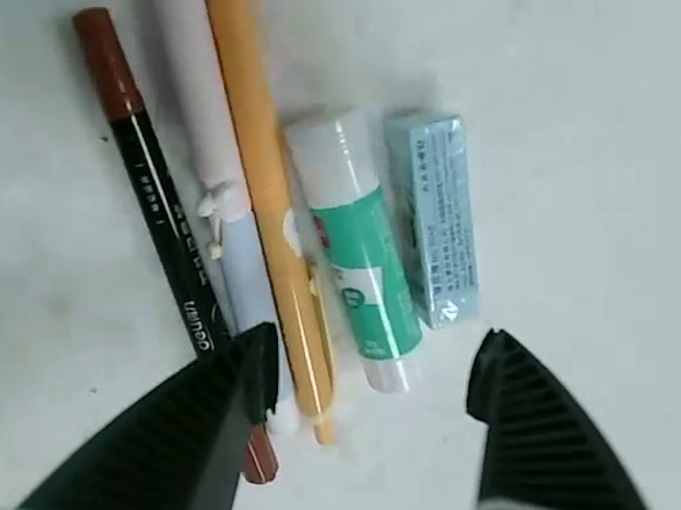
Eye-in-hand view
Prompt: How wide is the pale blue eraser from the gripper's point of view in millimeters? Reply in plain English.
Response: The estimated width of the pale blue eraser is 18 mm.

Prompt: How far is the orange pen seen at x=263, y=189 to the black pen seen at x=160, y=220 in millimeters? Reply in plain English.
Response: The distance separating the orange pen seen at x=263, y=189 and the black pen seen at x=160, y=220 is roughly 28 mm.

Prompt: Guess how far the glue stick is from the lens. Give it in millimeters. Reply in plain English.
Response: The glue stick sits 167 mm from the camera.

